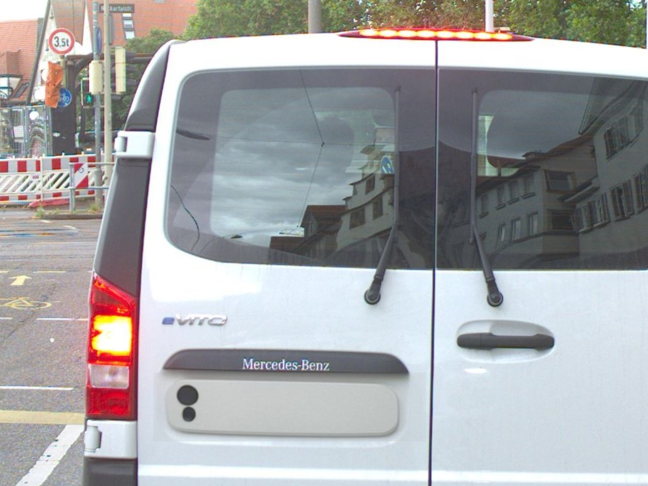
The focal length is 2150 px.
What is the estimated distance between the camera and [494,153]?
5.48 m

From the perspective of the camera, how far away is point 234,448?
5449 millimetres

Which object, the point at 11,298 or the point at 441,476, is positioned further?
the point at 11,298

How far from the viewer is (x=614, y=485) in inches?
215

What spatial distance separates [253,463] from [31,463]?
5.45 metres

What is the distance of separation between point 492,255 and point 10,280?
17.4 meters

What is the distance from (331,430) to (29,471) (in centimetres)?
531

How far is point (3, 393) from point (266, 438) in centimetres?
813

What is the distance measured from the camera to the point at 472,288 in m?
5.43

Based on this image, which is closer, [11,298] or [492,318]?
[492,318]

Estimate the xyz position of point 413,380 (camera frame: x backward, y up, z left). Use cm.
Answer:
(-544, -35, -23)

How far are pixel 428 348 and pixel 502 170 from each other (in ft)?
1.61

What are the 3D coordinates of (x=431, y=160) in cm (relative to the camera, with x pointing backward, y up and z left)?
(-548, 21, -28)

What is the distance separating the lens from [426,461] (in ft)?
17.9

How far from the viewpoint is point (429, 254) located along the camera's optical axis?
5443mm

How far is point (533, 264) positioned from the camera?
18.2 ft

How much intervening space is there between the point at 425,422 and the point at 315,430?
0.28 m

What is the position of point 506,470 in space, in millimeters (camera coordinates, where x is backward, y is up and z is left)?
(-5425, -569, -462)

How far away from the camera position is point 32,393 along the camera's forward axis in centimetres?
1336

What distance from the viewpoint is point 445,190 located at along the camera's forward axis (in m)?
5.40
